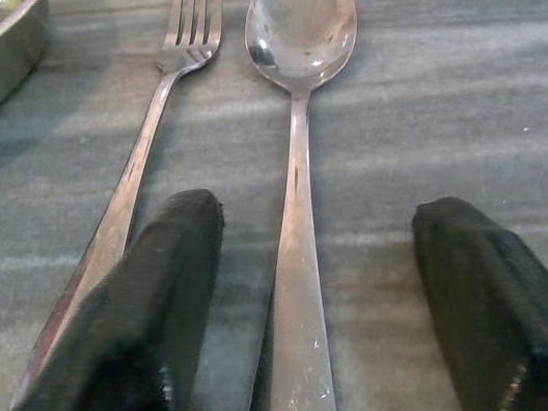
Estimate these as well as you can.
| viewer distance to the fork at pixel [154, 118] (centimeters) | 13.1 |
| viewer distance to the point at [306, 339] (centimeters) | 8.8 |
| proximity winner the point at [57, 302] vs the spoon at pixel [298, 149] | point at [57, 302] |
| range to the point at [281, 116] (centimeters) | 13.1 |
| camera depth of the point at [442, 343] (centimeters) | 8.6 |
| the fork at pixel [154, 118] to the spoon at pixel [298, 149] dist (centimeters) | 4.8 |
